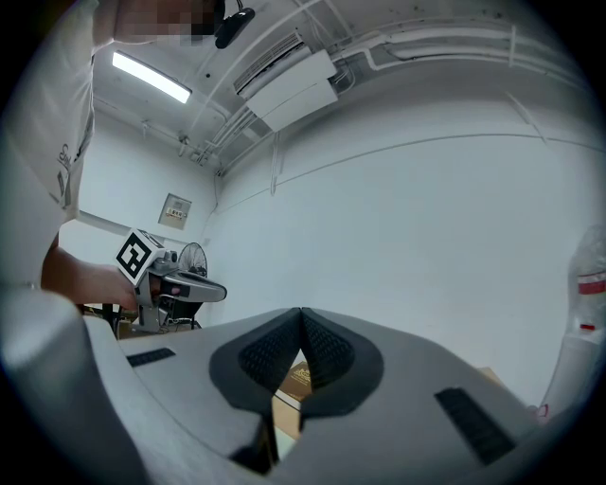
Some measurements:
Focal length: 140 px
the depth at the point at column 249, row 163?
2.14 meters
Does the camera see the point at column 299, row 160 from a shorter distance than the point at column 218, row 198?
yes
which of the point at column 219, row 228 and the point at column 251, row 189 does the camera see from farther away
the point at column 219, row 228
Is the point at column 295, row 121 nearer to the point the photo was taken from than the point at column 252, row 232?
no
